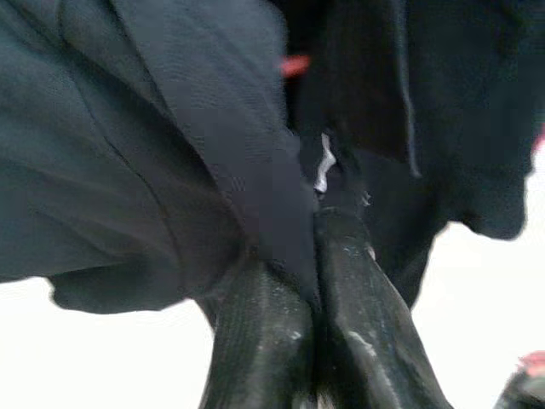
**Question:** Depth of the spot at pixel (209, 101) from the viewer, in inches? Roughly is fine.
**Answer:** 3 inches

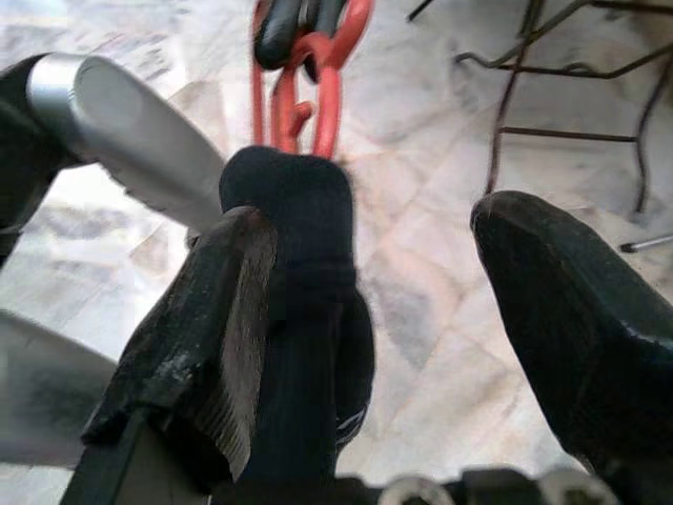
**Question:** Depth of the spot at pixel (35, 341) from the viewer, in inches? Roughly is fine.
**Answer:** 12 inches

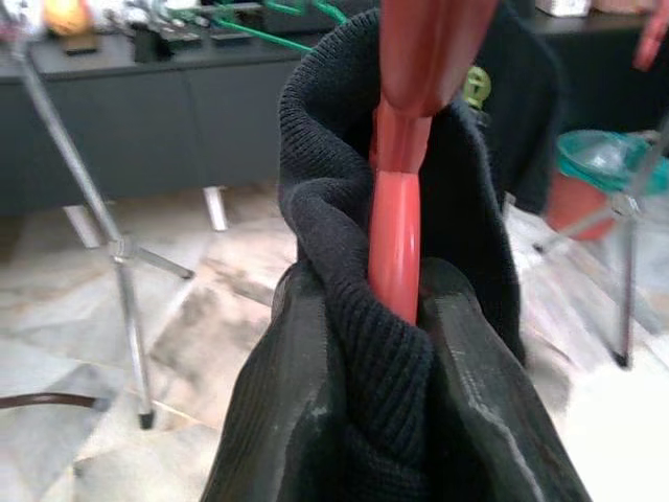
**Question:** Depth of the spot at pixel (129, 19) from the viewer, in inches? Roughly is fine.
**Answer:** 43 inches

